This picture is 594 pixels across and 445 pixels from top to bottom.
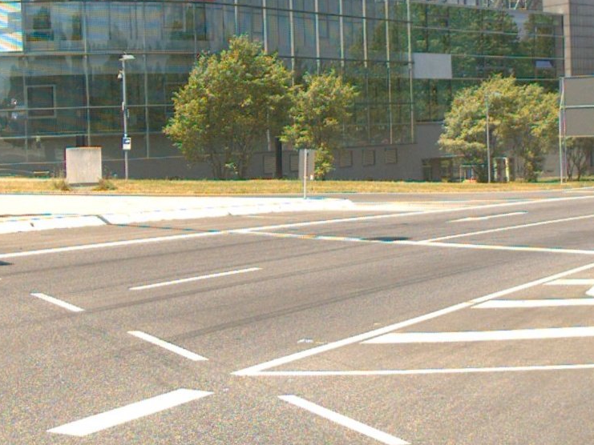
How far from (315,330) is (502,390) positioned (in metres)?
3.09

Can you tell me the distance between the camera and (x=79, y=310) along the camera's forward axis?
12.5 metres

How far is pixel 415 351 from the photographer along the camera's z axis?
10.3 meters

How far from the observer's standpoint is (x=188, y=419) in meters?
7.64

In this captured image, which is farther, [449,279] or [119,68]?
[119,68]

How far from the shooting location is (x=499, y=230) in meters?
24.7

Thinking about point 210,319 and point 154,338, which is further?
point 210,319

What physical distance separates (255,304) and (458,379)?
14.5 ft

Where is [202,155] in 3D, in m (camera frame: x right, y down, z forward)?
(-3.85, -2.58, 52.32)

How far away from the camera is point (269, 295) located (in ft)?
45.8

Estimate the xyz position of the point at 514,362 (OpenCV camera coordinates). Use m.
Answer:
(1.62, 0.99, 9.85)

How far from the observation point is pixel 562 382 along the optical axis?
8.99 metres

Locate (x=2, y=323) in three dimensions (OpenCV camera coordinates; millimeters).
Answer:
(-2645, 866, 11521)

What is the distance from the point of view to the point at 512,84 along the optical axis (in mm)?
70110

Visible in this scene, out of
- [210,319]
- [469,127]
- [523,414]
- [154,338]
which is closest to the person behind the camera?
[523,414]

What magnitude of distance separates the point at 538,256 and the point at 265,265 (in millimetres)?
4387

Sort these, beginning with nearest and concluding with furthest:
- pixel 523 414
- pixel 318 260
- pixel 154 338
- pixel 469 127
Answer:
pixel 523 414, pixel 154 338, pixel 318 260, pixel 469 127

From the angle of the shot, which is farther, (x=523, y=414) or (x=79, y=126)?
(x=79, y=126)

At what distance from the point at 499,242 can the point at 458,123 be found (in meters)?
47.7

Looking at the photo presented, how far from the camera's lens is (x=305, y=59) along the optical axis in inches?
2558

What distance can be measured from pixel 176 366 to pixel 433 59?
224 feet

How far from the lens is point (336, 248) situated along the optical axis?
20367 mm

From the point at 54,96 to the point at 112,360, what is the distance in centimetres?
4602
